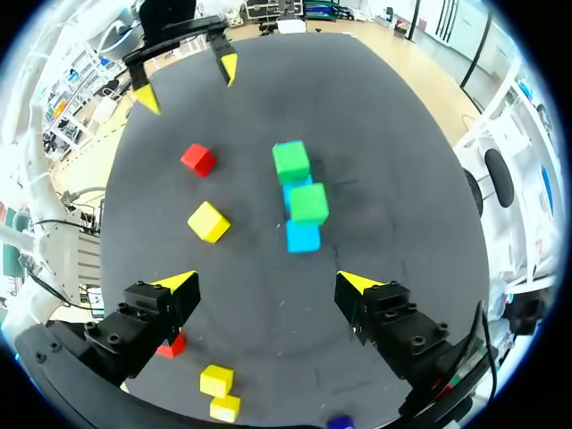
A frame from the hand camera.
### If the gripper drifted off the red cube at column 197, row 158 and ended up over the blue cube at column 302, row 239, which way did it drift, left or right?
right

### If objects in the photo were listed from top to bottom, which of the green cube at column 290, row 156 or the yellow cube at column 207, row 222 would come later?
the yellow cube

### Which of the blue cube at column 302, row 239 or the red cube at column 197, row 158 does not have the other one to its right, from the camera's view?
the blue cube

